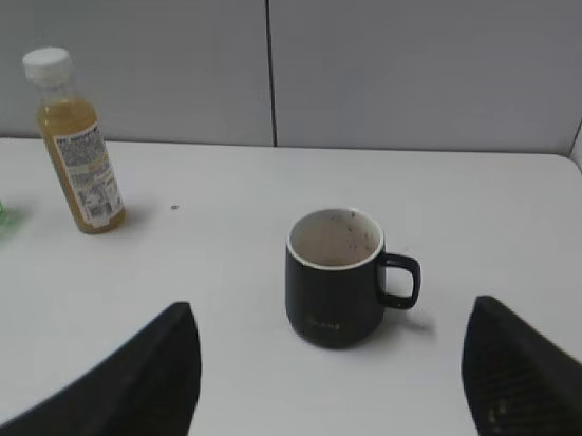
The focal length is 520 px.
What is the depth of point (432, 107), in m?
0.649
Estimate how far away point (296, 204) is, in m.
0.597
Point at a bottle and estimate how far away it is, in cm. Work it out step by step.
Position in the image: (67, 118)
Edges: (45, 48), (102, 231)
Size in the image = sqrt((102 - 45)^2 + (231 - 48)^2) = 192 px
Actual size: about 18.6 cm
Distance from the camera = focal length * actual size / size in the image = 520 * 18.6 / 192 = 50.4 cm
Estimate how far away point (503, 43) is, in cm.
59.7
